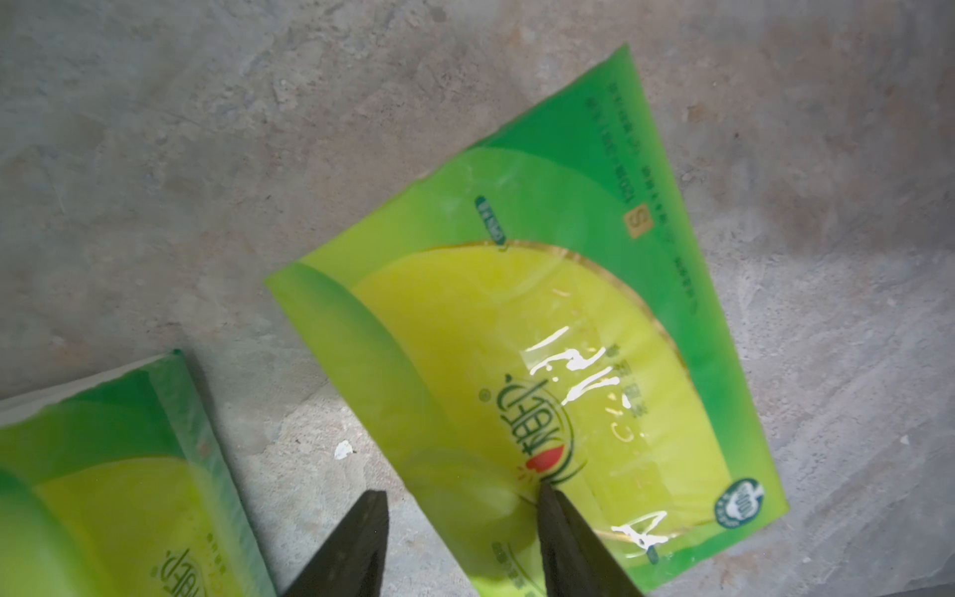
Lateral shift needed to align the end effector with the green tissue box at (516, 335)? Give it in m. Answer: 0.012 m to the right
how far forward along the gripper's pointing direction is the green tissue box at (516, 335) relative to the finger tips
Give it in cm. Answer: ~0.8 cm
